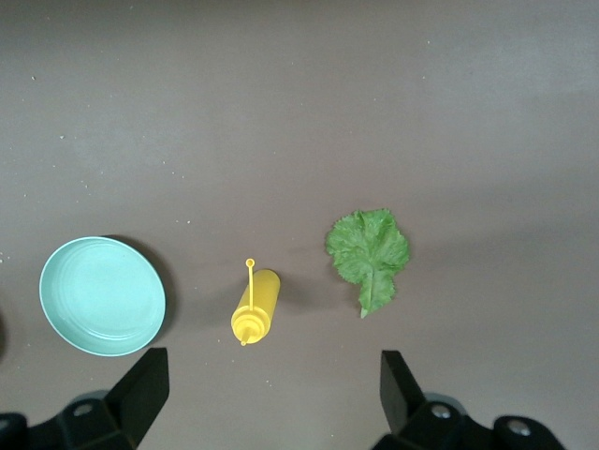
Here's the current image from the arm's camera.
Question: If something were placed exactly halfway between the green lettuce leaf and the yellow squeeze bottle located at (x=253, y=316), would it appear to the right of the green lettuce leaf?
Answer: no

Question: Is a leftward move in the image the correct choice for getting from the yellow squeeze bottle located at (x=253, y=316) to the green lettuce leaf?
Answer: no

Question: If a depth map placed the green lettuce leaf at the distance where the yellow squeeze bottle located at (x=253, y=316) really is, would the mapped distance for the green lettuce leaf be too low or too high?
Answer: too low

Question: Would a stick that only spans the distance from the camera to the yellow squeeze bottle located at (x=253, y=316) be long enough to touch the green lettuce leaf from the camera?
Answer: no

